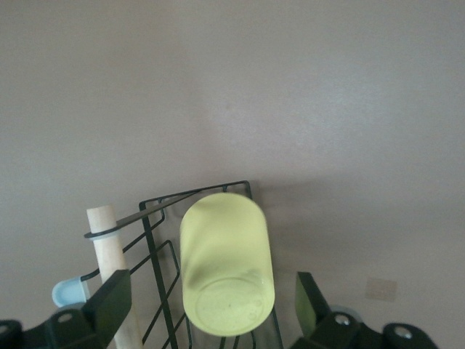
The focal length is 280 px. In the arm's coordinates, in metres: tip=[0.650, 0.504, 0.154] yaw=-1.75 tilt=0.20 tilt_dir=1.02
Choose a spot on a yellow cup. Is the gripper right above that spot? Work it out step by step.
Yellow cup: pixel (227, 270)
Spot straight below the gripper: (216, 277)
Error right in the picture ≈ 0.006 m
Error up in the picture ≈ 0.003 m
Picture right, in the arm's axes = (cos(yaw), sin(yaw)) = (cos(-1.75), sin(-1.75)) = (-0.178, -0.984)
Picture up, in the arm's axes = (-sin(yaw), cos(yaw)) = (0.984, -0.178)
Move = error right · picture right + error up · picture up = 0.006 · (-0.178, -0.984) + 0.003 · (0.984, -0.178) = (0.002, -0.006) m
New position = tip + move = (0.650, 0.504) + (0.002, -0.006) = (0.652, 0.498) m
Length of the move = √(0.002² + (-0.006)²) = 0.006 m
Lined up (within 0.02 m)? 0.006 < 0.02, so yes
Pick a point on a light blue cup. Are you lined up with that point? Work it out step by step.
Light blue cup: pixel (71, 291)
Spot straight below the gripper: (216, 277)
Error right in the picture ≈ -0.100 m
Error up in the picture ≈ -0.017 m
Picture right, in the arm's axes = (cos(yaw), sin(yaw)) = (cos(-1.75), sin(-1.75)) = (-0.178, -0.984)
Picture up, in the arm's axes = (-sin(yaw), cos(yaw)) = (0.984, -0.178)
Move = error right · picture right + error up · picture up = -0.100 · (-0.178, -0.984) + (-0.017) · (0.984, -0.178) = (0.001, 0.101) m
New position = tip + move = (0.650, 0.504) + (0.001, 0.101) = (0.651, 0.605) m
Length of the move = √(0.001² + 0.101²) = 0.101 m
Lined up (within 0.02 m)? 0.101 ≥ 0.02, so no
